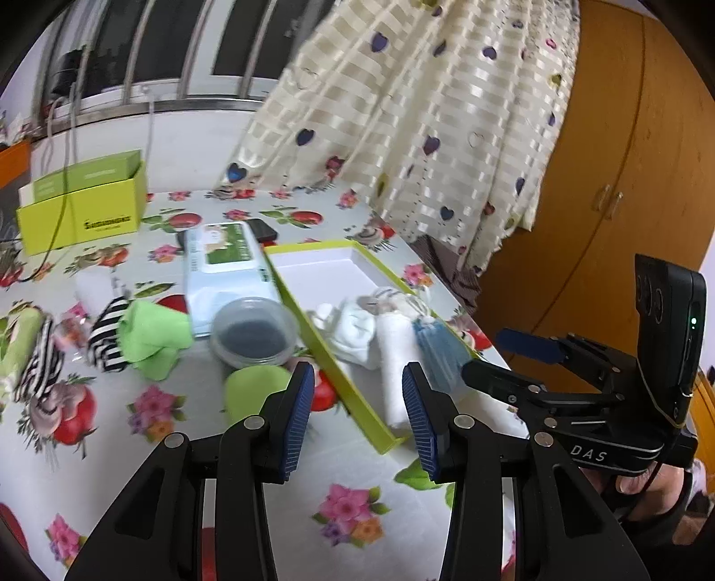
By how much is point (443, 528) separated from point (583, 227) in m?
0.964

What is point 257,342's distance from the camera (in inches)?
7.84

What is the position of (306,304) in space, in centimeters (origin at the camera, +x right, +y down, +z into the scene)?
(-5.9, 0.5, 32.8)

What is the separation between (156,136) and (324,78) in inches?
14.81

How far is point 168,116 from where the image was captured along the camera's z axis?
0.375m

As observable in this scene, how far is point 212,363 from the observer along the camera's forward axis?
0.229 m

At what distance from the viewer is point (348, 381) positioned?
22.1 centimetres

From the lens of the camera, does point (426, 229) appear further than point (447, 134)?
Yes

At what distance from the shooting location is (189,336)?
0.239m

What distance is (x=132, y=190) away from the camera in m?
0.305

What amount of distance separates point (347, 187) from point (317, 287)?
0.325 metres

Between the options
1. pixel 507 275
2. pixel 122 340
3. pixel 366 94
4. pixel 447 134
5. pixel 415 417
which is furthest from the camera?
pixel 507 275

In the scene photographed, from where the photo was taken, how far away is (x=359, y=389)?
0.254m

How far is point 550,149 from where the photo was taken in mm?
664

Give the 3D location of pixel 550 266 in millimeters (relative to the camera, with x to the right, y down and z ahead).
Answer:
(695, -122, 797)

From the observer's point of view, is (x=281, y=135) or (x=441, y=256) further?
(x=441, y=256)

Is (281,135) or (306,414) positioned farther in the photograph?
(281,135)

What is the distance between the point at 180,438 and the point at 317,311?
0.712ft

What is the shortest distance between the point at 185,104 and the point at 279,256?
43.2 centimetres

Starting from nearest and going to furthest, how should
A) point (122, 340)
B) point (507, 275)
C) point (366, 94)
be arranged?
point (122, 340) < point (366, 94) < point (507, 275)

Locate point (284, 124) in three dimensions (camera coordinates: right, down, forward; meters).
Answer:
(-0.151, -0.374, 0.487)

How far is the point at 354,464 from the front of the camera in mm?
194

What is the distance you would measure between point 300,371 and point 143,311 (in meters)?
0.230
